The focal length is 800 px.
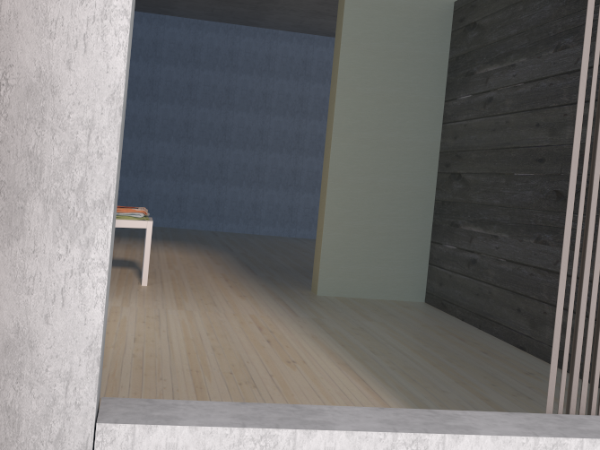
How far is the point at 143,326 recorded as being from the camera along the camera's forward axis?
12.8ft

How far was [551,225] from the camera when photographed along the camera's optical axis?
4019mm

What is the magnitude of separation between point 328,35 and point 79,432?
956 centimetres

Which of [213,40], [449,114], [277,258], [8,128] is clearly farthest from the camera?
[213,40]

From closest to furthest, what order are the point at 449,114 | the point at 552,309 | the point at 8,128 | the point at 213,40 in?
the point at 8,128, the point at 552,309, the point at 449,114, the point at 213,40

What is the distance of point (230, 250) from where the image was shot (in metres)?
8.18

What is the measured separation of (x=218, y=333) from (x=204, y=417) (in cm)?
223

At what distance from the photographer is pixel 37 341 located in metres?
1.57

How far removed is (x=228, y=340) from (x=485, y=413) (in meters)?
2.00

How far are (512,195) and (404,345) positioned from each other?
110 centimetres

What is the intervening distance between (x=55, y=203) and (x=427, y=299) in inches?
171

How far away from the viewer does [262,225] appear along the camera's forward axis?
10761 mm

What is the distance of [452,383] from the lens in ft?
11.0

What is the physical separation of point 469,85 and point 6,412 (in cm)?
420

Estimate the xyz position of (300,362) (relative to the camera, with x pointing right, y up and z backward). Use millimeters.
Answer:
(0, -594, -3459)

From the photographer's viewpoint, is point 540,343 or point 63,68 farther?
point 540,343

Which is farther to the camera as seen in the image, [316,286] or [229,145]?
[229,145]

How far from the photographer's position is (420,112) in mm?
5587

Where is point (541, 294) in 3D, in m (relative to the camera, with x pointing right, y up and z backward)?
(1.23, -0.35, -4.06)

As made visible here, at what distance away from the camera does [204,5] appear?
950 cm

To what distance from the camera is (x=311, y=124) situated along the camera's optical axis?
10787 millimetres

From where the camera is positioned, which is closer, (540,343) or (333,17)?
(540,343)

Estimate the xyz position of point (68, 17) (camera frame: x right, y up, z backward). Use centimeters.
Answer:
(-45, 40, -154)
